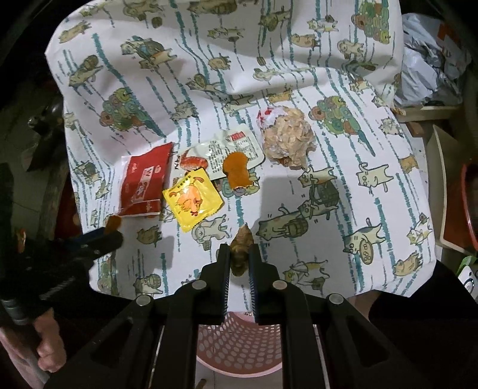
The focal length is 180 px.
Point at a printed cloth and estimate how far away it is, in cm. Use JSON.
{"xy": [145, 74], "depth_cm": 16.3}
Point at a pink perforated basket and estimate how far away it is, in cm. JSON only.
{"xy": [238, 347], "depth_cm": 32.2}
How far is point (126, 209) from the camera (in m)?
0.24
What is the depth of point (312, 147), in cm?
19.6
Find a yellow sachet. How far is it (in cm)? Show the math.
Location: (193, 199)
Endpoints: (172, 211), (214, 186)
Apparent span = sqrt((214 - 172)^2 + (211 - 186)^2) = 49 px
True span ≈ 5.8 cm
Distance = focal length * true span / apparent span = 180 * 5.8 / 49 = 21.3 cm
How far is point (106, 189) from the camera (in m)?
0.28
